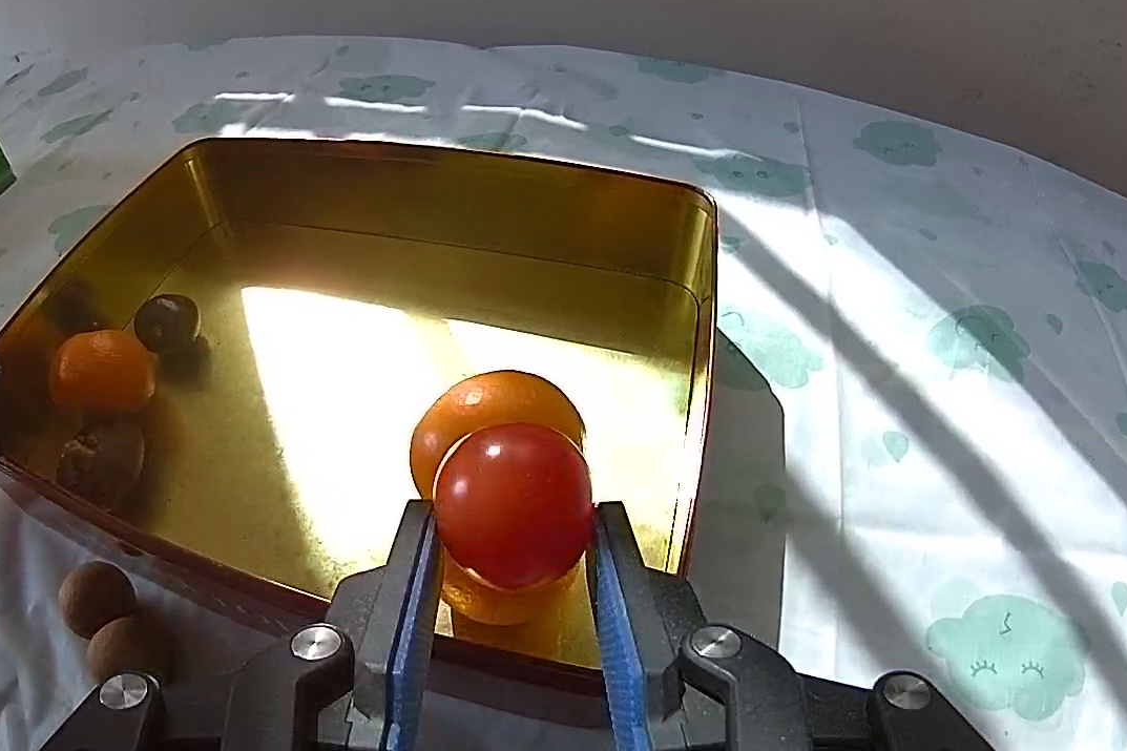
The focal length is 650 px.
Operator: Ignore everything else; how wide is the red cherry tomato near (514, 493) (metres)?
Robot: 0.027 metres
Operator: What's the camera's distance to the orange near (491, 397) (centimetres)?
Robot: 14.5 centimetres
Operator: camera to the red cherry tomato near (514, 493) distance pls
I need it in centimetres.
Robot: 10.5 centimetres
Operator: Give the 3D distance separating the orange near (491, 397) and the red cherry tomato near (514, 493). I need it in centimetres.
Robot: 4.2 centimetres
